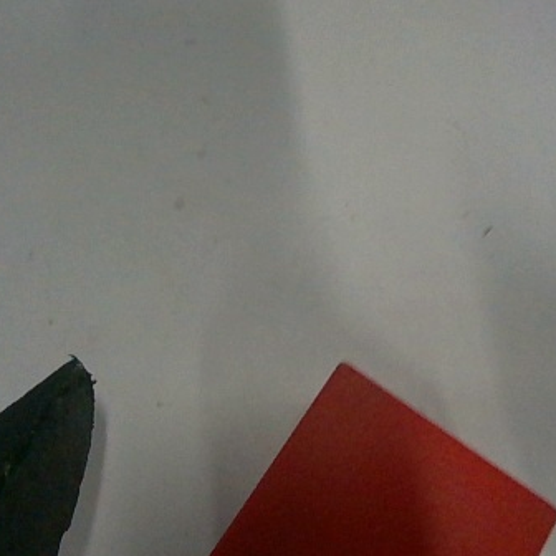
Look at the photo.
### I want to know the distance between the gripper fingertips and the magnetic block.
2.1 cm

